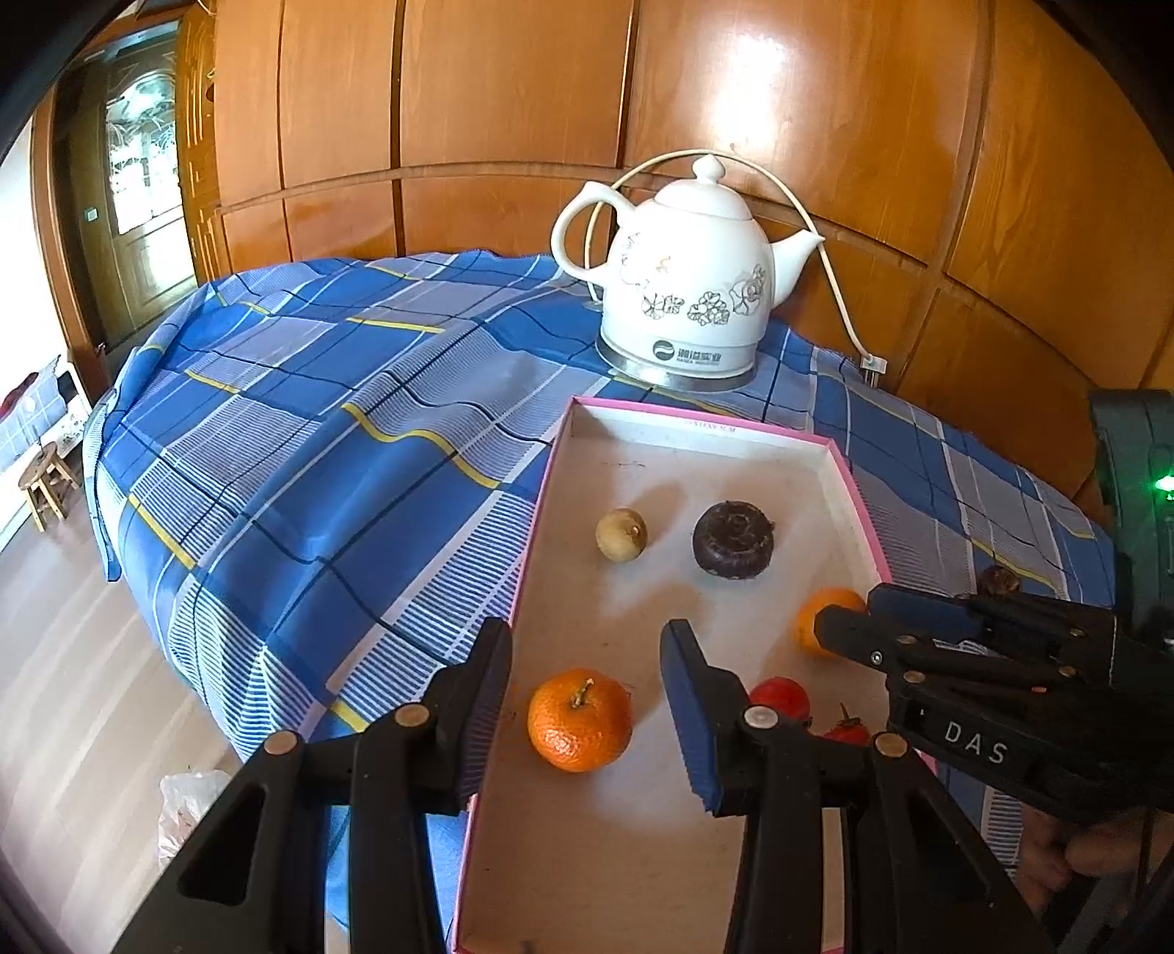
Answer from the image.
required jaw opening for the small yellow fruit at (621, 534) ... 0.025 meters.
dist the orange fruit at (580, 713) to the red tomato at (780, 693) ... 0.084 meters.
the small yellow fruit at (621, 534) compared to the orange fruit at (580, 713), nearer ... The orange fruit.
